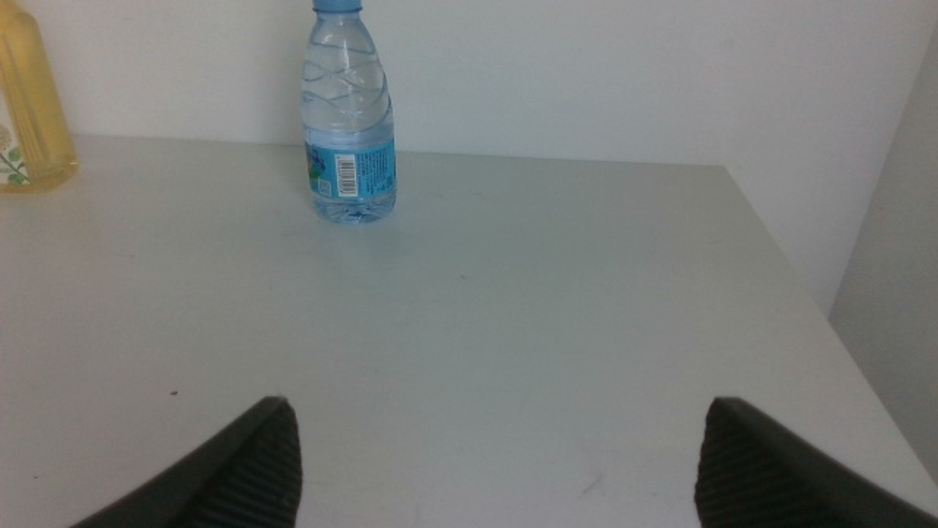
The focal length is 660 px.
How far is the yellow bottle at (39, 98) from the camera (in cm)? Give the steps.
Real size ≈ 13.0 cm
Opposite edges: (39, 33), (39, 192)
Size in pixels = 192 - 33 = 159 px
Distance from the camera = focal length * real size / size in pixels = 660 * 13.0 / 159 = 54.0 cm
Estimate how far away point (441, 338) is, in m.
0.397
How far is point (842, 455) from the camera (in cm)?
32.3
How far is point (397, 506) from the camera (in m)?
0.289
